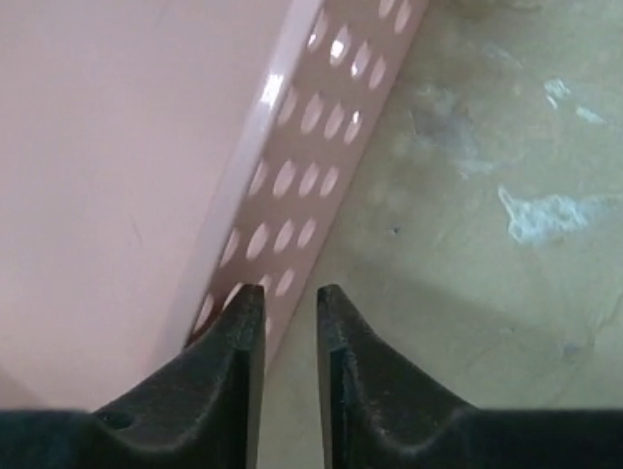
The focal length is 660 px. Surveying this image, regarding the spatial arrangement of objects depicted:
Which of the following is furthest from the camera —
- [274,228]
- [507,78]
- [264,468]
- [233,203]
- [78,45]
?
[78,45]

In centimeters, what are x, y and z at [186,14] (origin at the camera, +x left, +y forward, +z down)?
(4.1, 21.4, -7.3)

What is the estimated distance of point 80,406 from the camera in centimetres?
23.6

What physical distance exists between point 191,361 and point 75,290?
0.518 feet

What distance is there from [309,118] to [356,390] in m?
0.077

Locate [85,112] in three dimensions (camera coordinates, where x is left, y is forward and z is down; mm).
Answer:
(82, 233, -44)

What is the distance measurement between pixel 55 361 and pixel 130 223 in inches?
2.50

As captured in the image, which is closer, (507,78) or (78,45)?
(507,78)

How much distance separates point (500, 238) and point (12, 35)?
0.196 meters

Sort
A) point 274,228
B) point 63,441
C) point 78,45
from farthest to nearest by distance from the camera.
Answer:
1. point 78,45
2. point 274,228
3. point 63,441

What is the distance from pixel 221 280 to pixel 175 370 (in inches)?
1.72

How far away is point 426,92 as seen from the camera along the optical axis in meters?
0.183

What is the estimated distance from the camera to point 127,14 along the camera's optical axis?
223 mm

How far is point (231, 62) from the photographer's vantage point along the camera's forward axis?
0.682 ft

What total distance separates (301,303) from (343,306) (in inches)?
2.84

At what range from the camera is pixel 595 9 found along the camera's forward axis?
166 mm

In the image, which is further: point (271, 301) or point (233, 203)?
point (271, 301)

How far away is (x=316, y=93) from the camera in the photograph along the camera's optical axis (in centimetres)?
14.5

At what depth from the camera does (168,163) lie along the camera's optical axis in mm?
219

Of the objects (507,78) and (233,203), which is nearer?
(233,203)

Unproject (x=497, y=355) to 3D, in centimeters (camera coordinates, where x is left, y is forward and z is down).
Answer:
(-5.0, 17.8, 3.3)

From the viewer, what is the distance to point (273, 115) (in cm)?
12.8

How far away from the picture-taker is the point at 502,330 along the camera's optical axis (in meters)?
0.177
